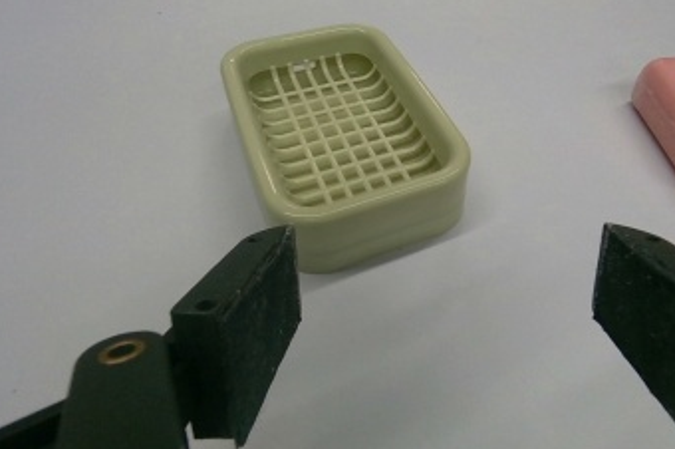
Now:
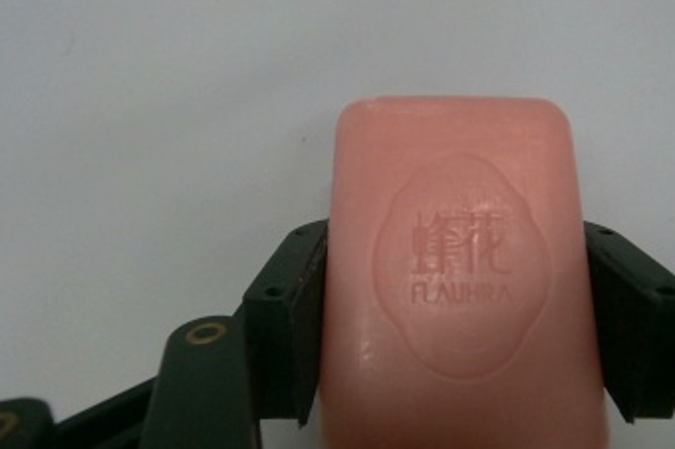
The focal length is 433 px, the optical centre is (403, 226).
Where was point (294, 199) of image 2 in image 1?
[602, 100]
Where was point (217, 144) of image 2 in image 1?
[558, 78]
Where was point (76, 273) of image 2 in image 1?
[510, 112]
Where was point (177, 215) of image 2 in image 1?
[549, 99]
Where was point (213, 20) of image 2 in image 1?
[540, 38]
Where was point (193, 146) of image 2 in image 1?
[548, 78]
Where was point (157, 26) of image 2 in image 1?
[515, 38]
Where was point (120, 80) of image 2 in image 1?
[505, 53]
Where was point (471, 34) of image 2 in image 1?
[664, 55]
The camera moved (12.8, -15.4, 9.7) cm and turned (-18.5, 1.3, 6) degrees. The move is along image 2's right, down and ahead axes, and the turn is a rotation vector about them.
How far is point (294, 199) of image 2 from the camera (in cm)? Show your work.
Match in image 1: (602, 100)
Lens distortion: small
Without the rotation = (602, 100) rotated by (18.5, -1.3, -6) degrees = (599, -96)
Shift in x = 599 - 294 = 305 px
Pixels from centre = 599 - 403 = 196 px
Depth = (focal length * move right - pixels from centre * move ahead) / shift = (433 * 12.8 - 196 * 9.7) / 305 = (5542.4 - 1901.2) / 305 = 3641.2 / 305 = 11.9 cm
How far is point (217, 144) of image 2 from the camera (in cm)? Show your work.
Match in image 1: (558, 78)
Lens distortion: small
Without the rotation = (558, 78) rotated by (18.5, -1.3, -6) degrees = (549, -122)
Shift in x = 549 - 217 = 332 px
Pixels from centre = 549 - 403 = 146 px
Depth = (focal length * move right - pixels from centre * move ahead) / shift = (433 * 12.8 - 146 * 9.7) / 332 = (5542.4 - 1416.2) / 332 = 4126.2 / 332 = 12.4 cm
